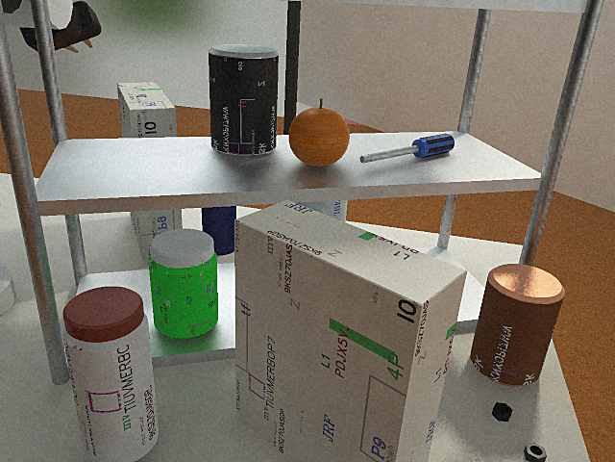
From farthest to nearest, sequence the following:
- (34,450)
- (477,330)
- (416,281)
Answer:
(477,330) → (34,450) → (416,281)

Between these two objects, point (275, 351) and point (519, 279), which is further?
point (519, 279)

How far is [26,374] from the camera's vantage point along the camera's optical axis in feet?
1.766

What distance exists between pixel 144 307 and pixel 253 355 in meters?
0.232

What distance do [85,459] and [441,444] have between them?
311 millimetres

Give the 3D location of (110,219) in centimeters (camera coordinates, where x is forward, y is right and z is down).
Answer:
(87.0, -32.0, -1.8)

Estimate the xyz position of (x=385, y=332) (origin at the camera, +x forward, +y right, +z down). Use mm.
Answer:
(343, 50, 65)

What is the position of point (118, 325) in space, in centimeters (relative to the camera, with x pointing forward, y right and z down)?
(38.8, -13.7, 6.9)

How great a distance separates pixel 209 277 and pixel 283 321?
17.4 cm

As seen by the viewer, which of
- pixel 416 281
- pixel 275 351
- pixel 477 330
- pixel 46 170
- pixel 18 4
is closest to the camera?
pixel 416 281

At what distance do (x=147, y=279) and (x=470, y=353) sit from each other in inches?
15.89

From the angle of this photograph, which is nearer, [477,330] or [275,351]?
[275,351]

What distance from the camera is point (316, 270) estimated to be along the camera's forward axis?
368 mm

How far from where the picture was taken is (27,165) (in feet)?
1.425

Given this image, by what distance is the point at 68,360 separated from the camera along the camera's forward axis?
40.4 cm

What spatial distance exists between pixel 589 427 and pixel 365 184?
1.657 m

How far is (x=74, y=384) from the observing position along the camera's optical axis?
1.348 feet

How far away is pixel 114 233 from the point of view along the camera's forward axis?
0.828 metres

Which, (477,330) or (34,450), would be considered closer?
(34,450)

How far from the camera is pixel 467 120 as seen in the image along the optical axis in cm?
72.3

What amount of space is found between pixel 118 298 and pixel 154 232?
328 mm

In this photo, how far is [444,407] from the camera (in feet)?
1.729

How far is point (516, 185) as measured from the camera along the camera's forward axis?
0.572 metres
